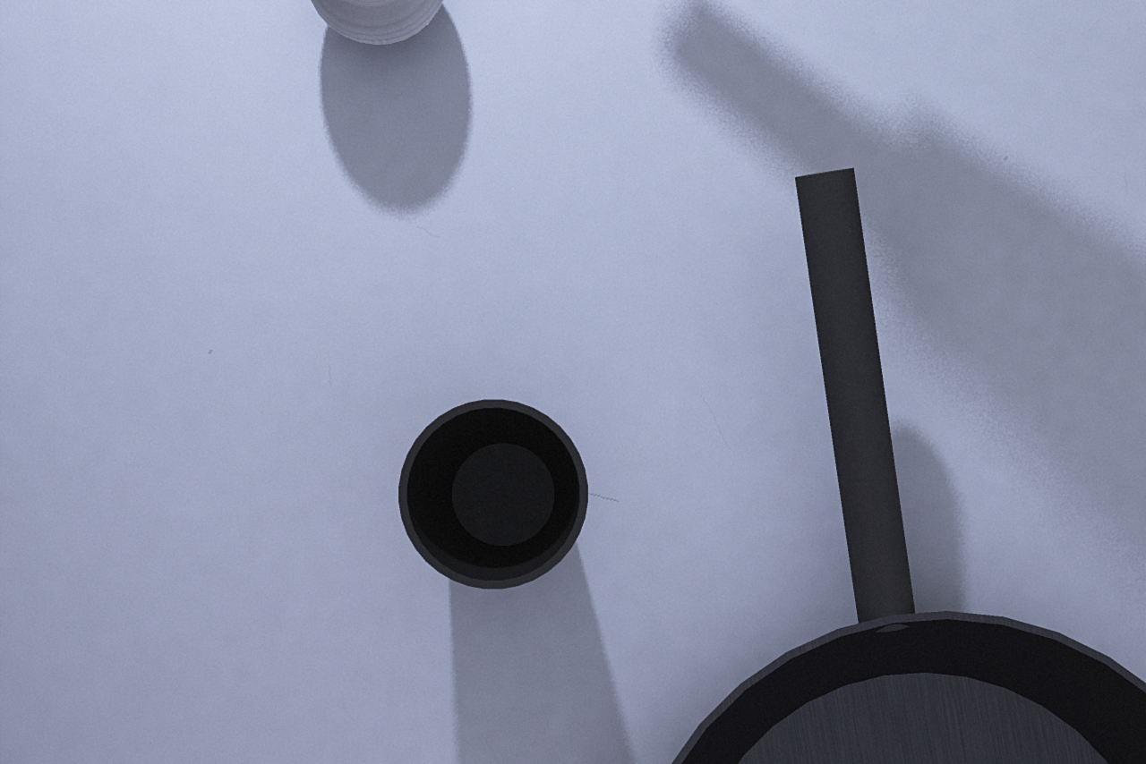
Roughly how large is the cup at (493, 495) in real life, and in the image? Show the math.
Real size ~ 6.7 cm
Edge pixels: (493, 399), (493, 589)
Size in pixels = 589 - 399 = 190 px
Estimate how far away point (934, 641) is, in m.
0.637
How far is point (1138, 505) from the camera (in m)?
0.668
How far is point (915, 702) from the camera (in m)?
0.659
